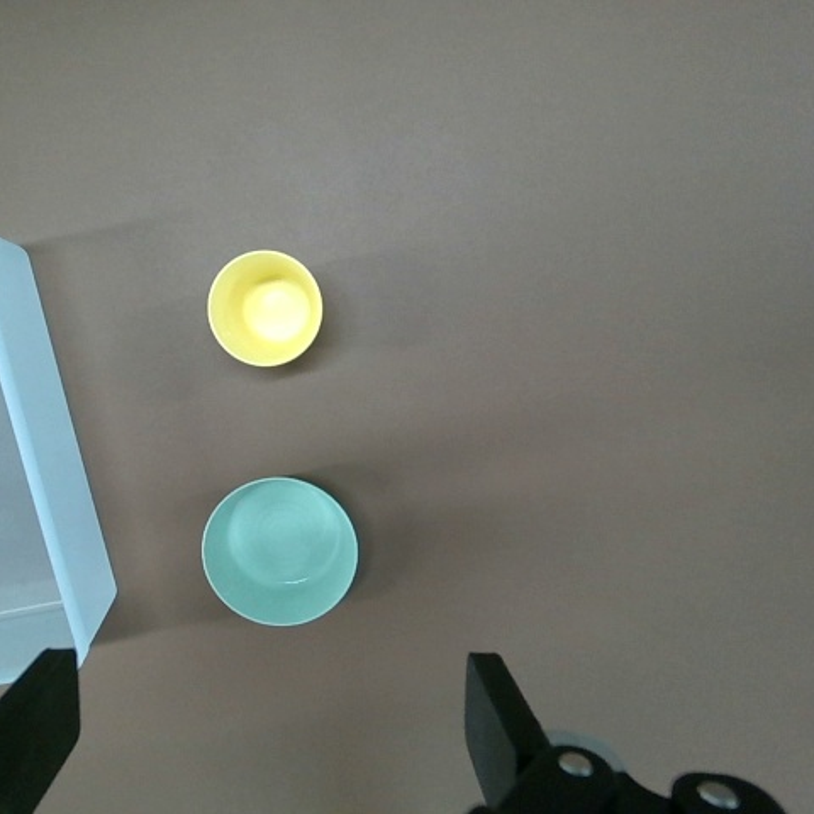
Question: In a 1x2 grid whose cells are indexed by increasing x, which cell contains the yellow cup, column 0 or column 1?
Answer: Column 0.

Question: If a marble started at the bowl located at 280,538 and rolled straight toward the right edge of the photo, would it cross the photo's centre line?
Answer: Yes.

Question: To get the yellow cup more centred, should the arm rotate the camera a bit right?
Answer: No.

